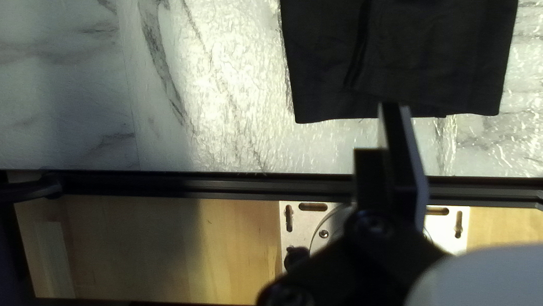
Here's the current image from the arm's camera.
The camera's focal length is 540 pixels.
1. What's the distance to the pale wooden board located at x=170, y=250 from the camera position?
I'd say 57.4 cm.
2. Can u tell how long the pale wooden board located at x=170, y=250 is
Probably 28.0 cm.
